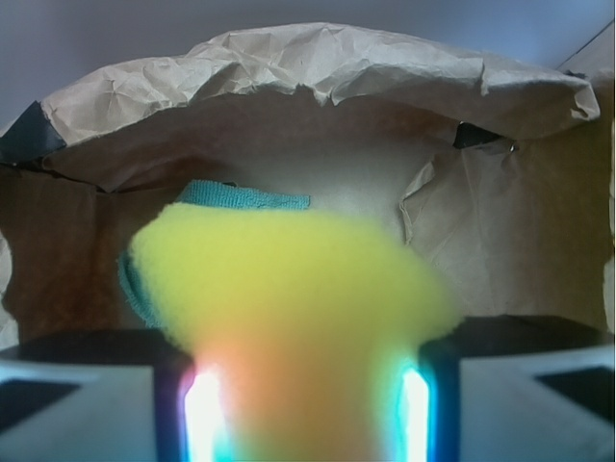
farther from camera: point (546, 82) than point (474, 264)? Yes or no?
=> no
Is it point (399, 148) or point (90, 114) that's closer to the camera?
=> point (90, 114)
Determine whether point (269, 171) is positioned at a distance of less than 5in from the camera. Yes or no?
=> no
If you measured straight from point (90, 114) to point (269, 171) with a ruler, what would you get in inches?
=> ~4.7in
